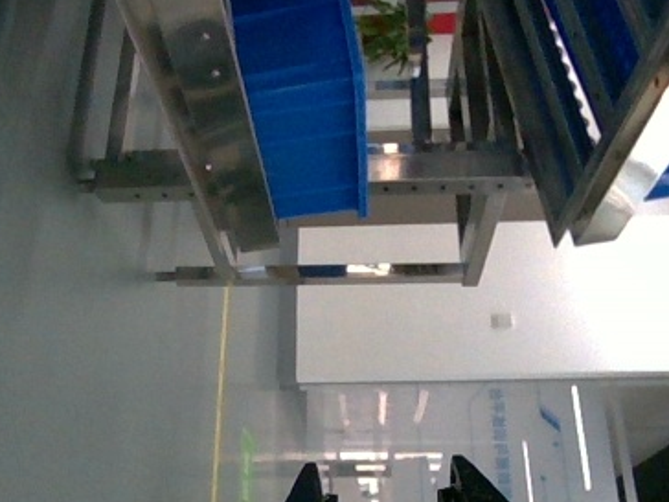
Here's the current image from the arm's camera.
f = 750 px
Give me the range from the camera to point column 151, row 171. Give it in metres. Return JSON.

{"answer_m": 1.363}

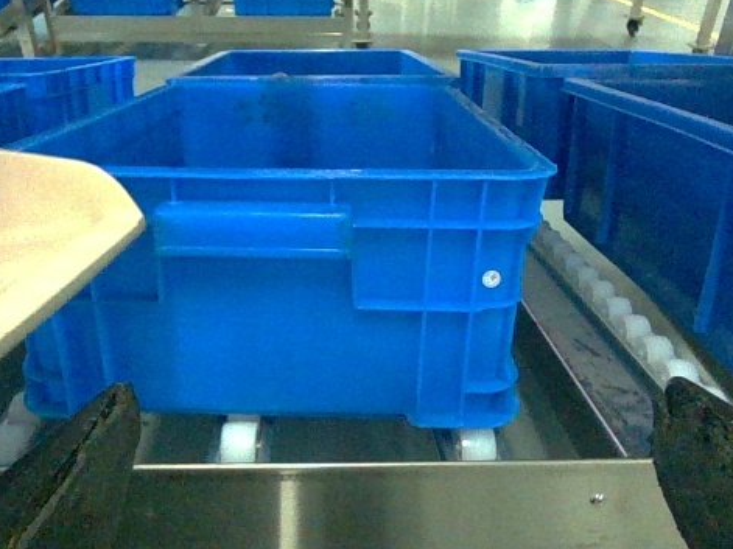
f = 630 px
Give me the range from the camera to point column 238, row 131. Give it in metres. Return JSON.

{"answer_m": 0.747}

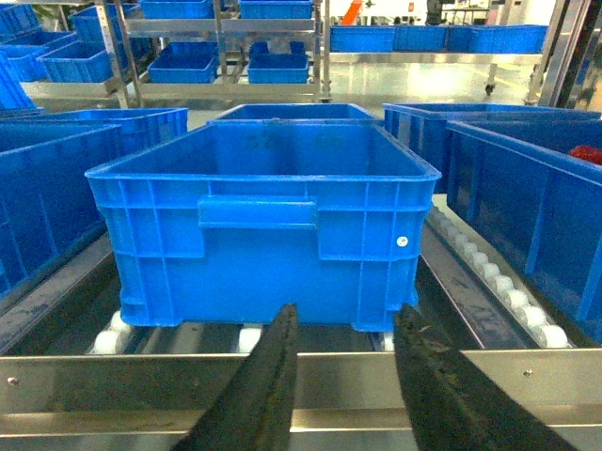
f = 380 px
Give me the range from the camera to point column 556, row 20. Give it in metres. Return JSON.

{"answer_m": 1.116}

